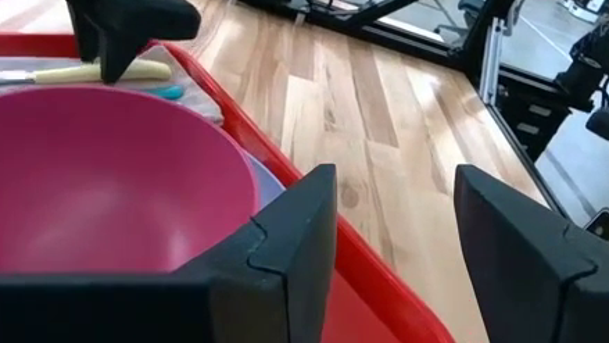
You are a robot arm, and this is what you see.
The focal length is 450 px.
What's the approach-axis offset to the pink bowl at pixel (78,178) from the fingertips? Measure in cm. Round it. Looks like 14 centimetres.
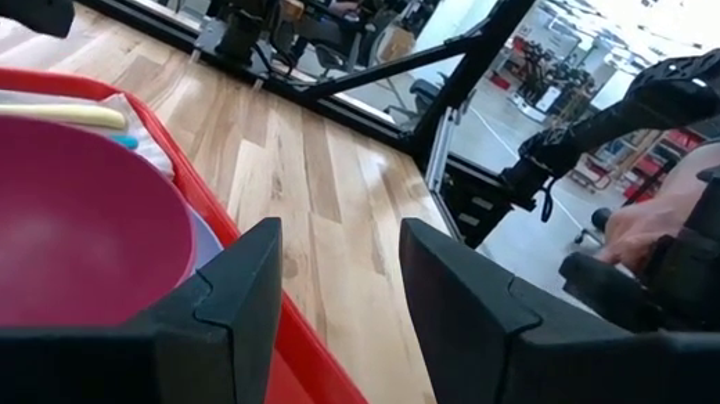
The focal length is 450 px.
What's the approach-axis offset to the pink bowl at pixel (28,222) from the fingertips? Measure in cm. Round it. Looks like 12 centimetres.
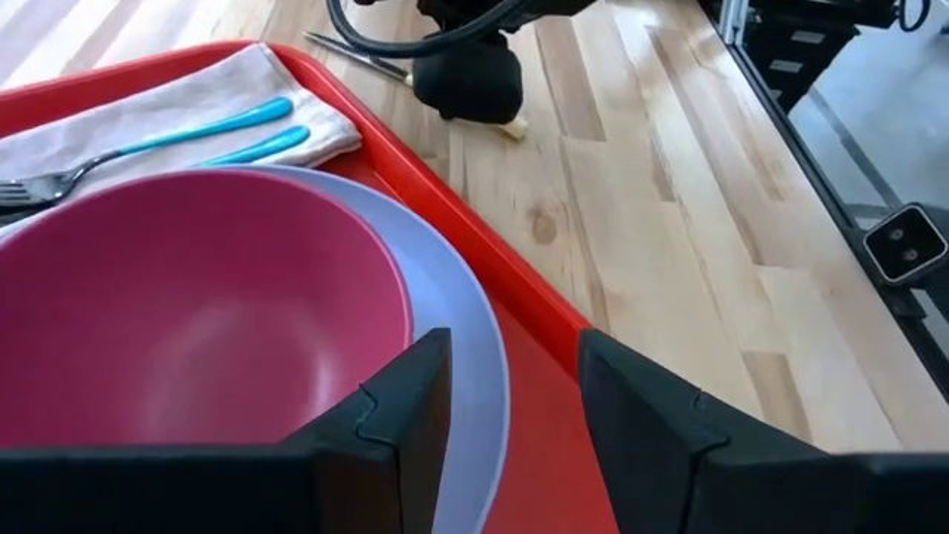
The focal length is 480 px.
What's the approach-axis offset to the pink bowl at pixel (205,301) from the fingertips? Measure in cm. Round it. Looks like 11 centimetres.
